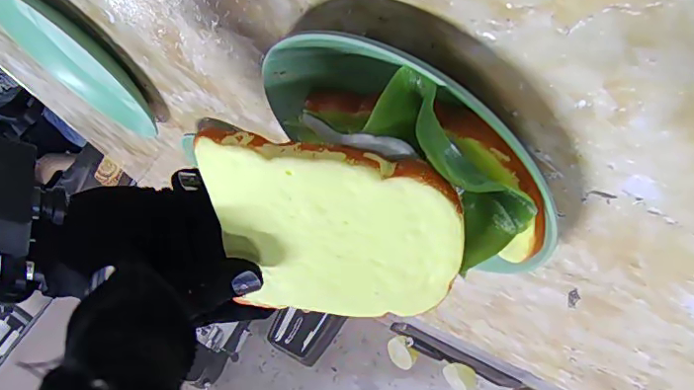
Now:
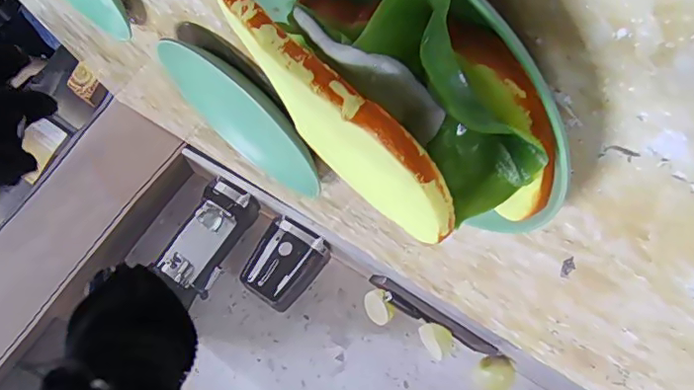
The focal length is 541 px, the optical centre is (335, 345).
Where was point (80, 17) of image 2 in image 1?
[108, 119]
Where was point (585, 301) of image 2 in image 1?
[595, 327]
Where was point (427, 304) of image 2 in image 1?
[449, 346]
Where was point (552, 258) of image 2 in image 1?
[557, 291]
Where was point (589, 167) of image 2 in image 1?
[576, 210]
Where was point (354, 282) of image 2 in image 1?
[376, 332]
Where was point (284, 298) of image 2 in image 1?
[311, 353]
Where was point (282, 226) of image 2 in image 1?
hidden
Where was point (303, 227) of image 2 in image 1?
hidden
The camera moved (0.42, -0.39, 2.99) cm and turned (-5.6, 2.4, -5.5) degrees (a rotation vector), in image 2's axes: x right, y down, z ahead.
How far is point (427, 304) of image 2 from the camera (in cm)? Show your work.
Match in image 1: (449, 346)
Lens distortion: small
Corrected for the turn = (449, 346) rotated by (5.6, -2.4, 5.5) degrees = (428, 303)
Parallax in x = 428 - 427 = 1 px, too small to triangulate
Depth by eye ≈ 62.5 cm
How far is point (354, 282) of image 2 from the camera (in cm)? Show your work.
Match in image 1: (376, 332)
Lens distortion: small
Corrected for the turn = (376, 332) rotated by (5.6, -2.4, 5.5) degrees = (357, 282)
Parallax in x = 357 - 354 = 3 px, too small to triangulate
Depth by eye ≈ 69.3 cm
